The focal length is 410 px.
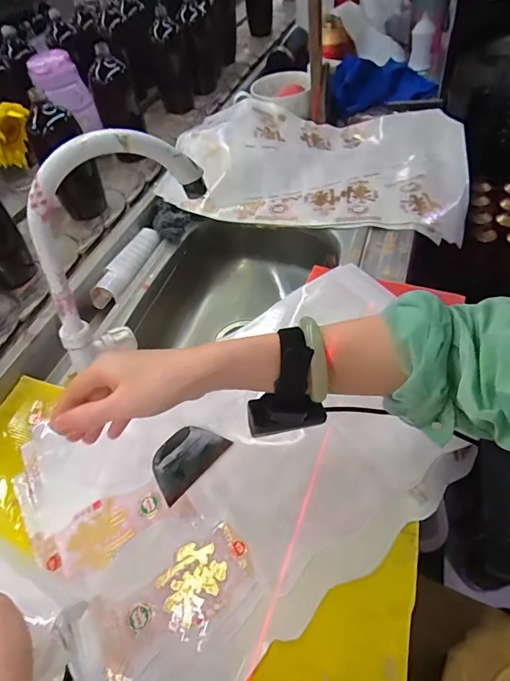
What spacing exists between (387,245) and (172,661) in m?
0.609

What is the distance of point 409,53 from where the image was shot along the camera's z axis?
1.265 m

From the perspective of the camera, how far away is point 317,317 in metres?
0.586

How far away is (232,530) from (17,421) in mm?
309

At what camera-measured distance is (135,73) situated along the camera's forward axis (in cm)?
104.3

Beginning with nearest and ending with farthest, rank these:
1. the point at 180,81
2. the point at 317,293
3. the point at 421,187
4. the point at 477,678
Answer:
the point at 477,678 < the point at 317,293 < the point at 421,187 < the point at 180,81

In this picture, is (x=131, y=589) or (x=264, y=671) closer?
(x=264, y=671)

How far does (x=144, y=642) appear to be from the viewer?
35.8 centimetres

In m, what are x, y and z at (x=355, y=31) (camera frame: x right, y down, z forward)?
(0.289, -0.887, 1.185)

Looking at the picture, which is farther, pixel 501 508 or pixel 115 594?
pixel 501 508

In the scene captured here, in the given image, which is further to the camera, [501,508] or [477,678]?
[501,508]

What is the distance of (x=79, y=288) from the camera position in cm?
65.5

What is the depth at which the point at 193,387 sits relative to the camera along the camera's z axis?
34.5 cm

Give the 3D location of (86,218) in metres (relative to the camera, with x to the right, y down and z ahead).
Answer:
(-0.319, -0.230, 0.782)

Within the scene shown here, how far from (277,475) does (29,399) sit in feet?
1.144

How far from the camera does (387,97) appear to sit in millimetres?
1027

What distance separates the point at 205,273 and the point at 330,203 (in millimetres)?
274

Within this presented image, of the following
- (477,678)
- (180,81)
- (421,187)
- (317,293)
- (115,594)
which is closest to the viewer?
(477,678)

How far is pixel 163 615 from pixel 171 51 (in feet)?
3.494

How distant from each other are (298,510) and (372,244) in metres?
0.454

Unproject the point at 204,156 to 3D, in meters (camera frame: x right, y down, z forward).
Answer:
(-0.096, -0.348, 0.781)

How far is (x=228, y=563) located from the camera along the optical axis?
1.282ft

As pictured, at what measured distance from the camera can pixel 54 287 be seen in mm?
448
